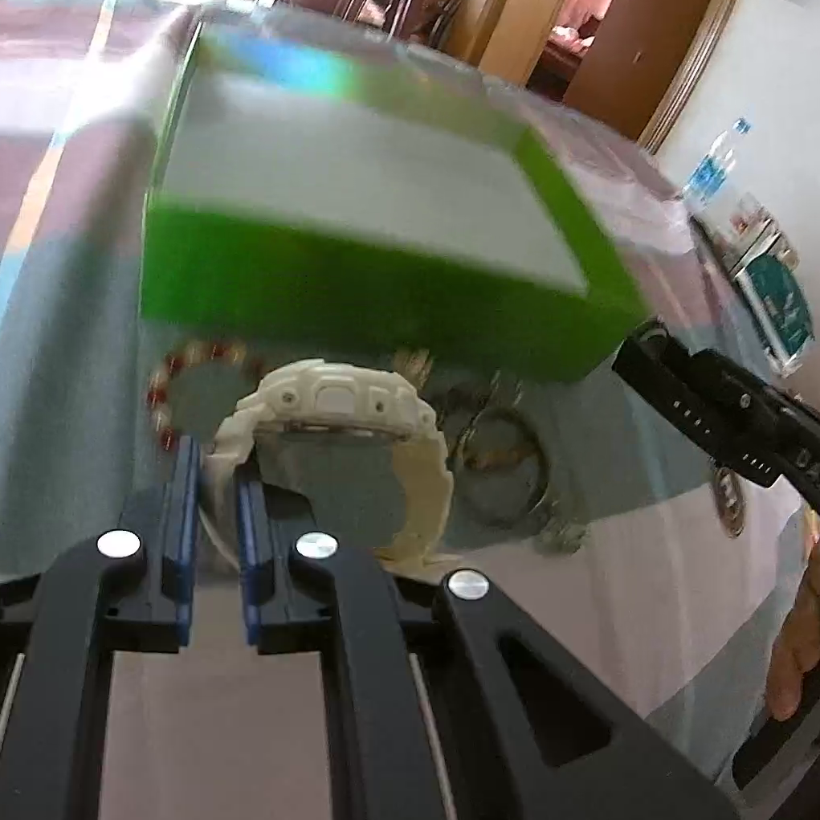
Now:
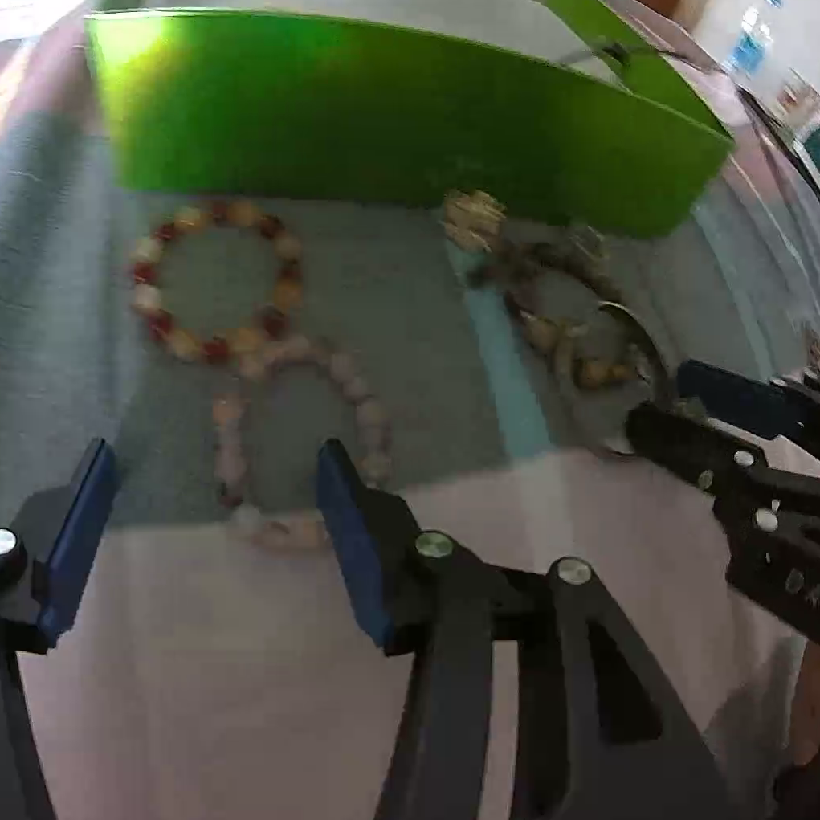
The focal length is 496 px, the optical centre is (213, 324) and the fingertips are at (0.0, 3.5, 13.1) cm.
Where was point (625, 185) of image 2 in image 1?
[544, 345]
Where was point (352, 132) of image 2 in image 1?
[328, 303]
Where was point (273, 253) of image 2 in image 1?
[255, 386]
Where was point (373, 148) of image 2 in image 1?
[343, 313]
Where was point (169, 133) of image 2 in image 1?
[187, 287]
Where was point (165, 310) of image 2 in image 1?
[173, 425]
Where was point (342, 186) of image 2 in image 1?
[313, 336]
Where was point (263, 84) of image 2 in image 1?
[264, 264]
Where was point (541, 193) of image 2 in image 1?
[475, 349]
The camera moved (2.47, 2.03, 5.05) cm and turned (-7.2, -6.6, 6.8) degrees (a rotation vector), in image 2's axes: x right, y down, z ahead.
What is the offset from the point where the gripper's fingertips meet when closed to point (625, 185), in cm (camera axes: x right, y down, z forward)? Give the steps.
In image 1: (544, 345)
Lens distortion: too large to triangulate
Estimated depth ~ 14.9 cm
Right of the camera ~ 17.5 cm
Down from the camera ~ -5.9 cm
From the fingertips = (right, down, depth) - fingertips = (17.5, -5.9, 14.9) - (0.0, 3.5, 13.1) = (17.5, -9.4, 1.8) cm
Between the fingers? no
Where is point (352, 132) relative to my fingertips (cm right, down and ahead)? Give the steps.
In image 1: (328, 303)
Lens distortion: too large to triangulate
Estimated depth ~ 14.9 cm
Right of the camera ~ 4.5 cm
Down from the camera ~ -6.3 cm
From the fingertips = (right, down, depth) - fingertips = (4.5, -6.3, 14.9) - (0.0, 3.5, 13.1) = (4.5, -9.8, 1.8) cm
Between the fingers? no
